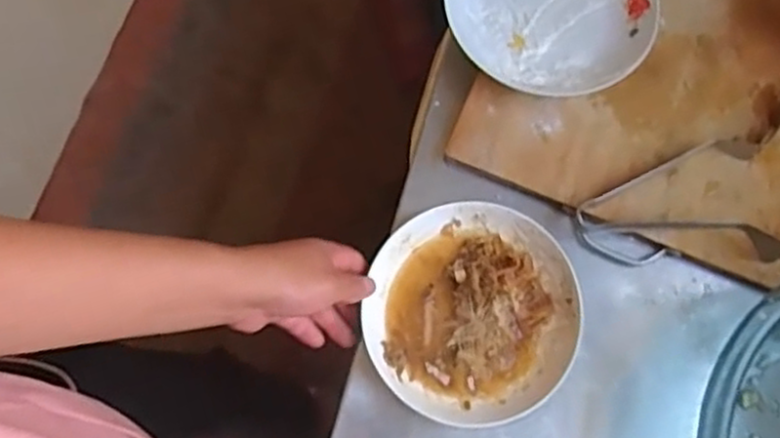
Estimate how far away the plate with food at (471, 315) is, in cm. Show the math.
Endpoints: (471, 201), (471, 428)
Real size: about 18.3 cm
Size in the image = 428 - 201 = 227 px
Focal length: about 740 px
Depth = focal length * real size / size in the image = 740 * 18.3 / 227 = 59.7 cm
